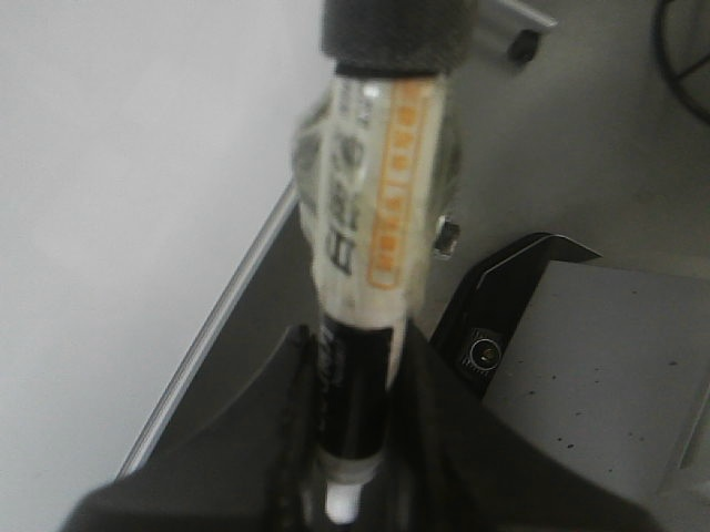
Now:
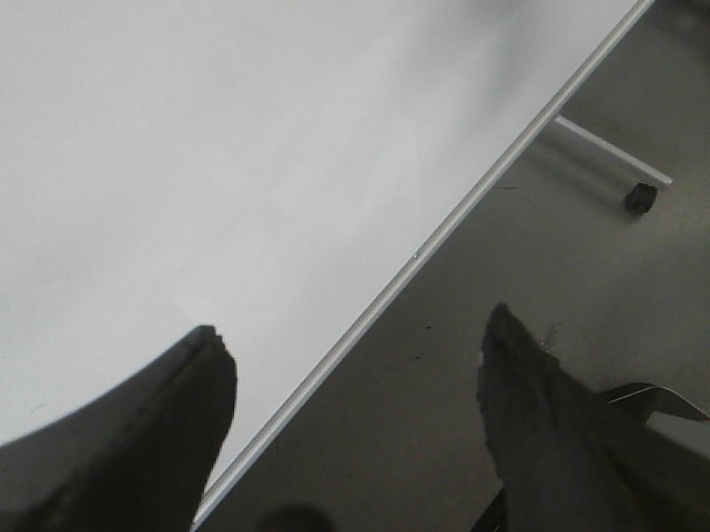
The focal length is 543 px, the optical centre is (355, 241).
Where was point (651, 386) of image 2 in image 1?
[546, 235]
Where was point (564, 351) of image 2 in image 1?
[463, 216]
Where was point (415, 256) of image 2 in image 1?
hidden
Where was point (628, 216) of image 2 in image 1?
[514, 67]
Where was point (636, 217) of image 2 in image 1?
[521, 67]
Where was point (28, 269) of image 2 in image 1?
out of view
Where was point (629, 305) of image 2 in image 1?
[520, 159]
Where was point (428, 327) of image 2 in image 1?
hidden
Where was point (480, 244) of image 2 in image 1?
hidden
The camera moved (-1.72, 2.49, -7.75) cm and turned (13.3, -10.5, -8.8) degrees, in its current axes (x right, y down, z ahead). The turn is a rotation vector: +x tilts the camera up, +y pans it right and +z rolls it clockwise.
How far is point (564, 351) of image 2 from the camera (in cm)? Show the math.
In image 1: (463, 216)
Lens distortion: small
Without the rotation = (463, 216) rotated by (-13.3, 10.5, 8.8) degrees = (568, 372)
Parallax in y = 372 - 351 = 21 px
Pixels from centre = 372 - 241 = 131 px
Depth = (focal length * move down - pixels from centre * move ahead) / parallax = (543 * 2.49 - 131 * (-7.75)) / 21 = (1352.07 - (-1015.25)) / 21 = 2367.32 / 21 = 112.7 cm
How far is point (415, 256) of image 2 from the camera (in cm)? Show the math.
In image 1: hidden, so can't triangulate
Depth by eye ≈ 49.3 cm
